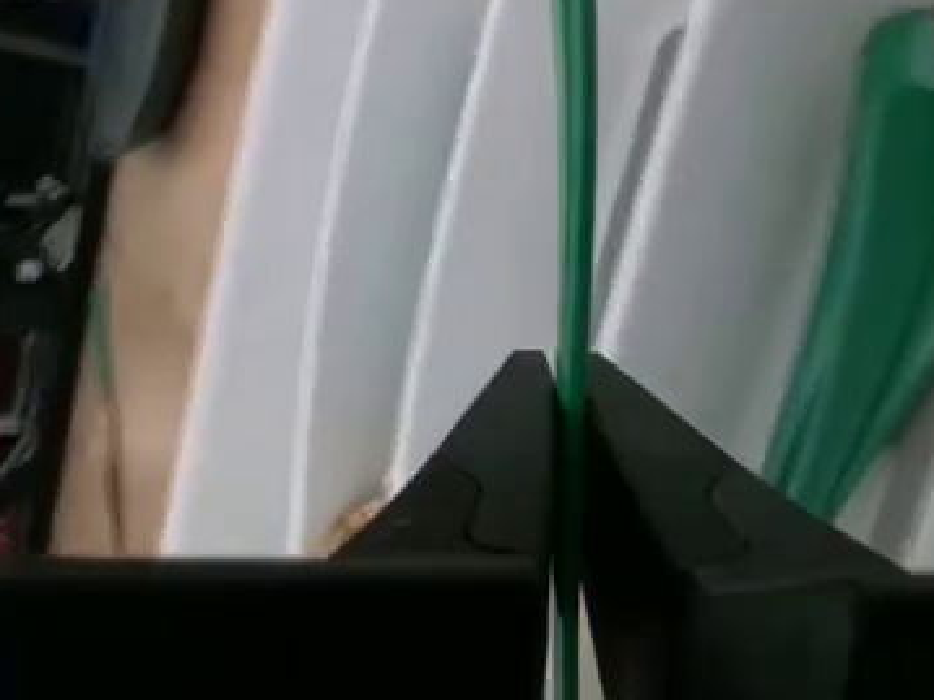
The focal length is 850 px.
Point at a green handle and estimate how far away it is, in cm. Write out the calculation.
Location: (904, 152)
Opposite edges: (829, 250), (925, 273)
Size in pixels = √((925 − 829)² + (273 − 250)²) = 99 px
True size ≈ 1.5 cm
Distance = focal length × true size / size in pixels = 850 × 1.5 / 99 = 12.9 cm
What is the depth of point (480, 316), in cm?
20.4
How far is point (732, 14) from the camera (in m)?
0.139
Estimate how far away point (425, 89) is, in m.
0.235
